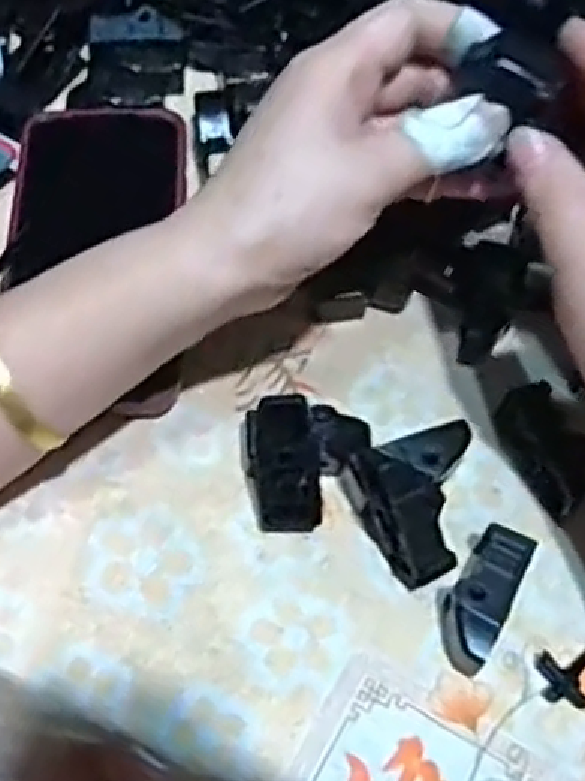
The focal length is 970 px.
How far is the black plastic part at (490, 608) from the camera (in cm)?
34.0
